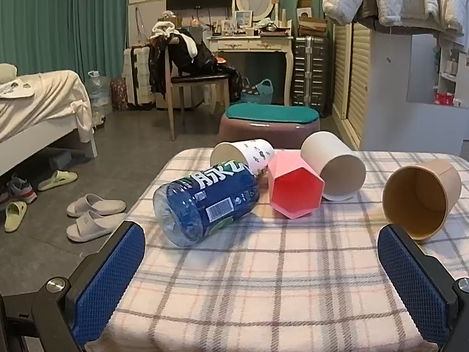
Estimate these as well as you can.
When you look at this photo, can you tell me which of the two, the green cushion or the pink hexagonal cup at x=295, y=187, is positioned farther away from the camera that took it?
Answer: the green cushion
Does the blue-labelled plastic bottle at x=195, y=206 stretch wider than 9 cm? Reply YES or NO.
Answer: NO
How far does the blue-labelled plastic bottle at x=195, y=206 lie from the point of view of this shot?
Answer: roughly 27.2 cm
In the actual world, the pink hexagonal cup at x=295, y=187 is how far from the white cup at x=334, y=162?
Answer: roughly 6.5 cm
